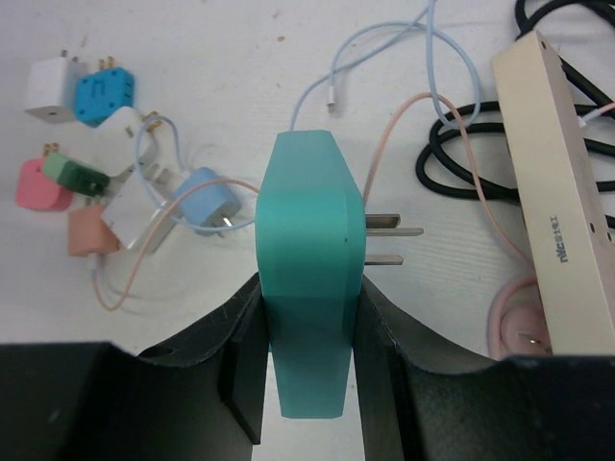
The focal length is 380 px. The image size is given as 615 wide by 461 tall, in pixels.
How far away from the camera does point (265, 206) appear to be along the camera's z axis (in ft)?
0.336

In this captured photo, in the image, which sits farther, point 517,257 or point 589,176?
point 517,257

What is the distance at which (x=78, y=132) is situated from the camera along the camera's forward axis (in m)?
0.410

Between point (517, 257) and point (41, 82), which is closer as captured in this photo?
point (517, 257)

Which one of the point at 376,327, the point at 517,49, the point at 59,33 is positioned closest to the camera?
the point at 376,327

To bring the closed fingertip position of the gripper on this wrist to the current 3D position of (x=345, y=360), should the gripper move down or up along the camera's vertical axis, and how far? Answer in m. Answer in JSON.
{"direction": "down", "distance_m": 0.029}

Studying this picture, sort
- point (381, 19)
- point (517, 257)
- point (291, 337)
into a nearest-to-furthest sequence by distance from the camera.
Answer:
point (291, 337) → point (517, 257) → point (381, 19)

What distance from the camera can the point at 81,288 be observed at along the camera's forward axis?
372 millimetres

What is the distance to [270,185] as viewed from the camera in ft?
0.366

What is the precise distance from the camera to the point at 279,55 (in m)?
0.343

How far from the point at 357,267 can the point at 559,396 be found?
0.073 metres

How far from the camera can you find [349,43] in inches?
12.70

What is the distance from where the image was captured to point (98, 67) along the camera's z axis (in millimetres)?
416

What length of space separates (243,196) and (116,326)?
17.3cm

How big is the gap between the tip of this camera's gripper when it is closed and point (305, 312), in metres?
0.032

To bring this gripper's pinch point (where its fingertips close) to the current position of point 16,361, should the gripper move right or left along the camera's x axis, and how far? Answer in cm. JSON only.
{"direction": "left", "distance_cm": 2.5}

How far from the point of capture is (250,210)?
12.84 inches

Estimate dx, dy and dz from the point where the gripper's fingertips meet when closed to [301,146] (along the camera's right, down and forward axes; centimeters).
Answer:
(-0.4, -5.6, 1.0)

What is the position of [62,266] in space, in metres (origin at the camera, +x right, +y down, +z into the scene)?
(-0.260, 0.031, 0.385)

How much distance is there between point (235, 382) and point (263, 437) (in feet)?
0.819

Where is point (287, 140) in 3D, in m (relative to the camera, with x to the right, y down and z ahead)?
(-0.012, -0.043, 0.169)

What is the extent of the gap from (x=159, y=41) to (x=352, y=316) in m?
0.396

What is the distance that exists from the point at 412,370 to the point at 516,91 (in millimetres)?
217

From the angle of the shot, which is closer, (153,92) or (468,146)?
(468,146)

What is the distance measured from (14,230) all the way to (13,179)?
0.208ft

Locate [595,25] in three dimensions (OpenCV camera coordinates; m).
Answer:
(0.197, -0.148, 0.263)

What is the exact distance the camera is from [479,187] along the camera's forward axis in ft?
0.835
